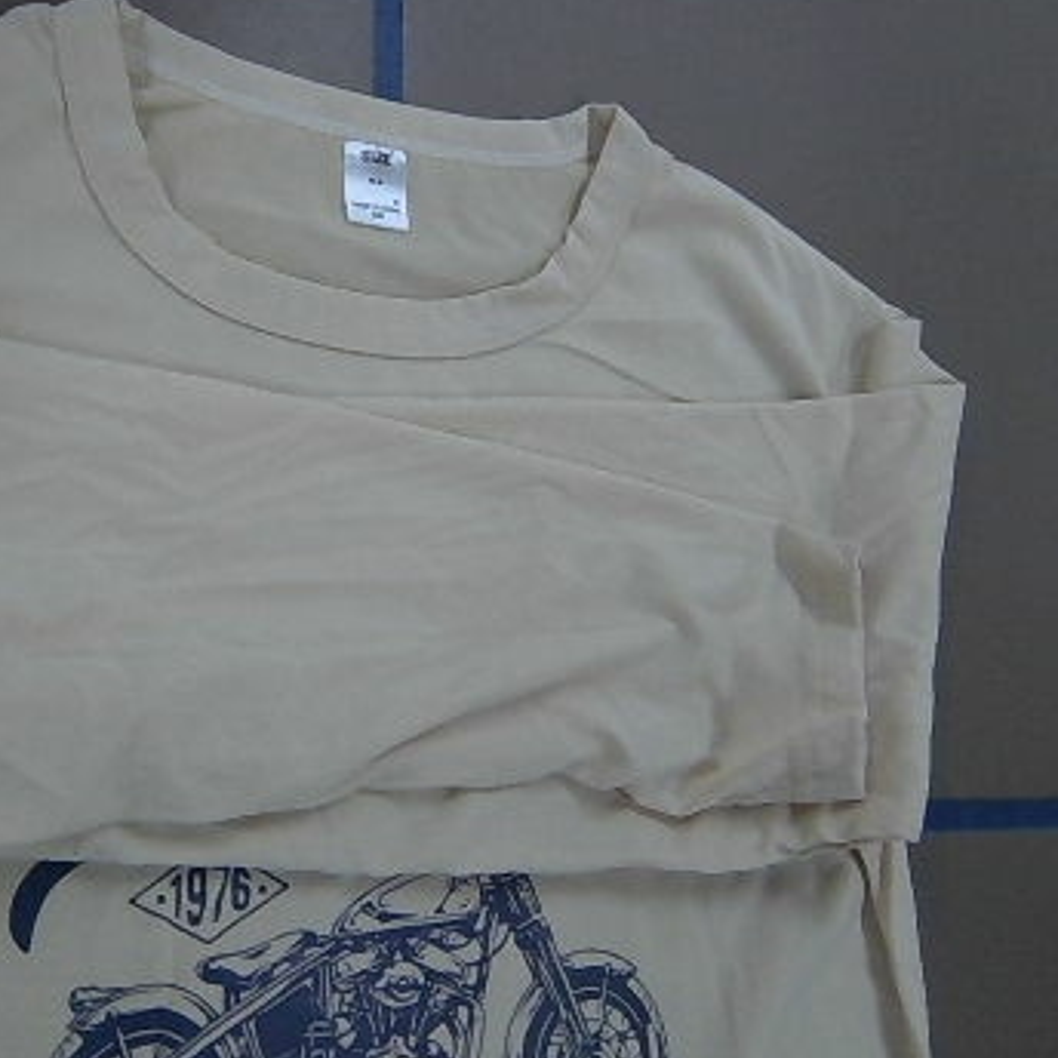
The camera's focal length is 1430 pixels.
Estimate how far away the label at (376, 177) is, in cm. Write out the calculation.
Actual size ≈ 2.5 cm
Endpoints: (376, 146), (376, 226)
Size in the image = 226 − 146 = 80 px
Distance = focal length × actual size ÷ size in the image = 1430 × 2.5 ÷ 80 = 44.7 cm
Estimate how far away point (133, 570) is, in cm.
35.5
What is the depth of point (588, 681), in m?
0.409
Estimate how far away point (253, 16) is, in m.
0.419
